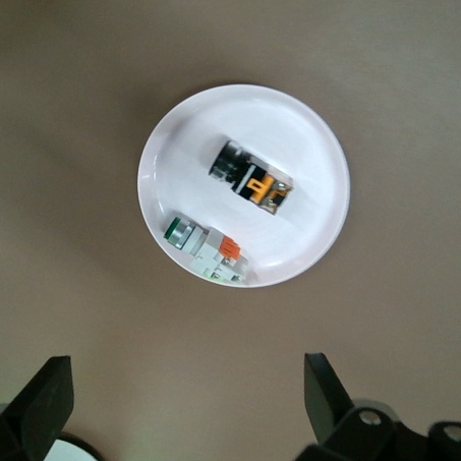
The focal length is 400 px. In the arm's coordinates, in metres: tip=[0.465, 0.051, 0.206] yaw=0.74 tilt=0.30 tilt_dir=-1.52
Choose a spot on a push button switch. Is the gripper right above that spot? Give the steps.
Push button switch: at (207, 249)
Going straight down, the gripper lands at: (244, 206)
Gap right in the picture ~ -0.031 m
Gap up in the picture ~ -0.034 m
Picture right, in the arm's axes = (cos(yaw), sin(yaw)) = (cos(0.74), sin(0.74)) = (0.738, 0.674)
Picture up, in the arm's axes = (-sin(yaw), cos(yaw)) = (-0.674, 0.738)
Move = gap right * picture right + gap up * picture up = -0.031 * (0.738, 0.674) + (-0.034) * (-0.674, 0.738) = (0.000, -0.046) m
Target = tip + move = (0.465, 0.051) + (0.000, -0.046) = (0.465, 0.005) m
Length of the move = sqrt(0.000**2 + (-0.046)**2) = 0.046 m
Lined up (within 0.02 m)? 0.046 >= 0.02, so no
